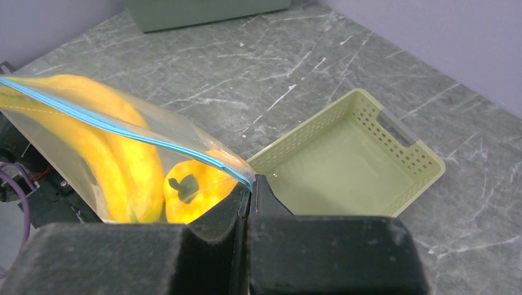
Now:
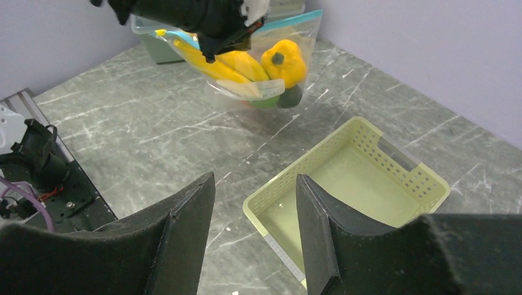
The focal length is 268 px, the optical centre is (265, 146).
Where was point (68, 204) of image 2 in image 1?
[62, 184]
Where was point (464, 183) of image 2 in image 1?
[461, 152]
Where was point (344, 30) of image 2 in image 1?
out of view
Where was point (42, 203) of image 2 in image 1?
[36, 183]
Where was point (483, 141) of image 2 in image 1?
[482, 110]
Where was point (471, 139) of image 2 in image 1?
[470, 107]
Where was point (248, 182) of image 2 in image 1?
[245, 156]
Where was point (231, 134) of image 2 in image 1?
[226, 107]
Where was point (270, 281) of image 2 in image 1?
hidden
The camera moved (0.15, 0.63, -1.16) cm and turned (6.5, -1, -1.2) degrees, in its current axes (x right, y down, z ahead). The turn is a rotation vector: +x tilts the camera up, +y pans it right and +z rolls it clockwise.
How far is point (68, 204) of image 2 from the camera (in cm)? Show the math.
In image 1: (62, 184)
Lens distortion: small
Without the rotation = (62, 184) rotated by (-6.5, 1, 1.2) degrees = (64, 211)
Disparity in y = 211 − 204 = 7 px, too small to triangulate
Depth by eye ≈ 49.0 cm
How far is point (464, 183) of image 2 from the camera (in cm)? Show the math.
In image 1: (461, 152)
Lens distortion: small
Without the rotation = (461, 152) rotated by (-6.5, 1, 1.2) degrees = (470, 187)
Disparity in x = 470 − 464 = 6 px, too small to triangulate
Depth by eye ≈ 53.9 cm
